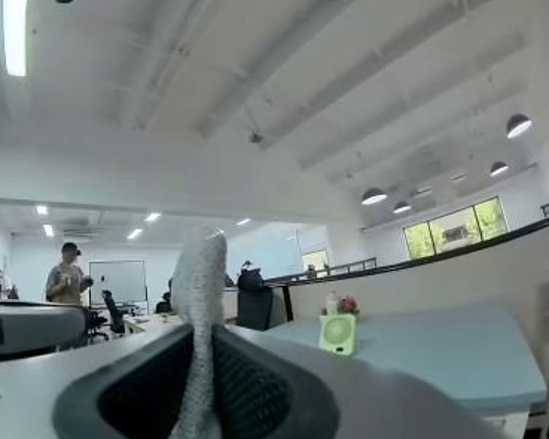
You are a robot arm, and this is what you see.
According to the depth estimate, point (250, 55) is 246 cm from the camera.
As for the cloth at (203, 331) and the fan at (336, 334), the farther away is the fan.
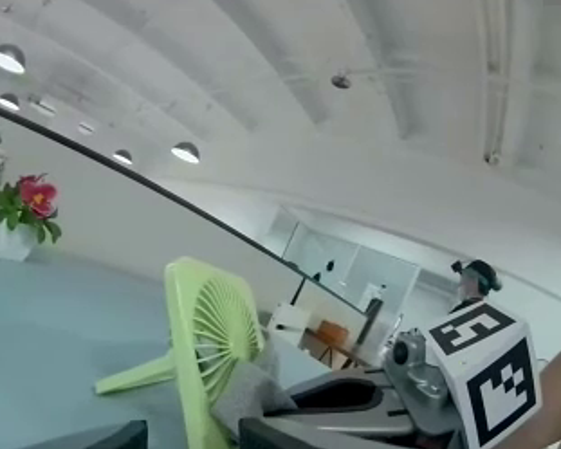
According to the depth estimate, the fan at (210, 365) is 15 cm from the camera.
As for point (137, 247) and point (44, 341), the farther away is point (137, 247).
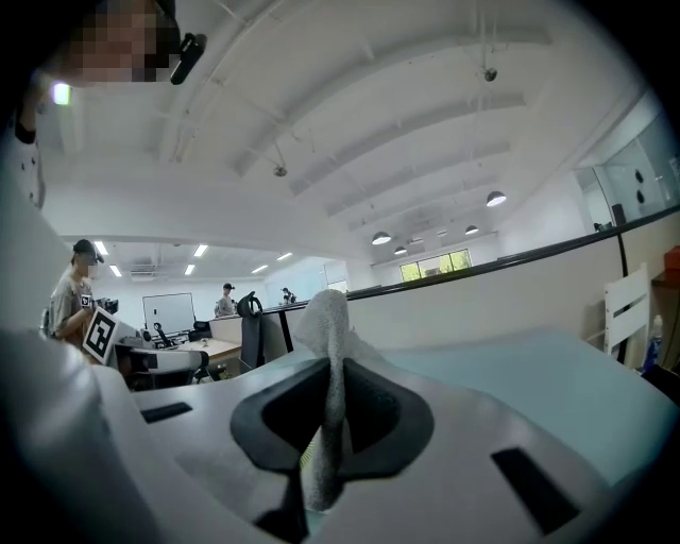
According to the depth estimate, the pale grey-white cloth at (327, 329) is 11 cm from the camera.
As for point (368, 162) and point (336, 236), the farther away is point (336, 236).
